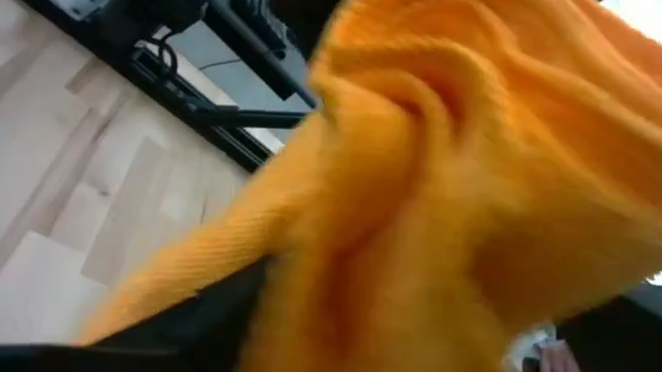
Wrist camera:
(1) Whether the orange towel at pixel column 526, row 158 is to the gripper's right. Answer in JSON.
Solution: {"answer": true}
